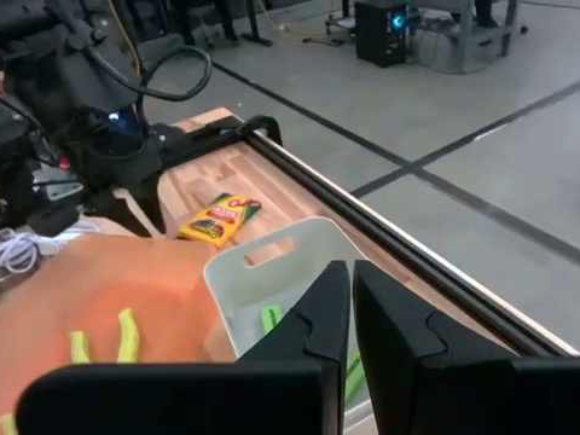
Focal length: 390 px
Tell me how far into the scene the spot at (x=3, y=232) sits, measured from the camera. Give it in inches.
Looks like 23.3 in.

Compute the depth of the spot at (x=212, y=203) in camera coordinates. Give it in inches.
Looks like 23.2 in.

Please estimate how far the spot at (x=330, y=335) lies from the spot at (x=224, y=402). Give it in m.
Approximately 0.033 m.

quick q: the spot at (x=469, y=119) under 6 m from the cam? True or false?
true

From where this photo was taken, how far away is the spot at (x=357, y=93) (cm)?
293.4 cm from the camera.

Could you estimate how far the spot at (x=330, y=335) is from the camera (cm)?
I'd say 6.6 cm.

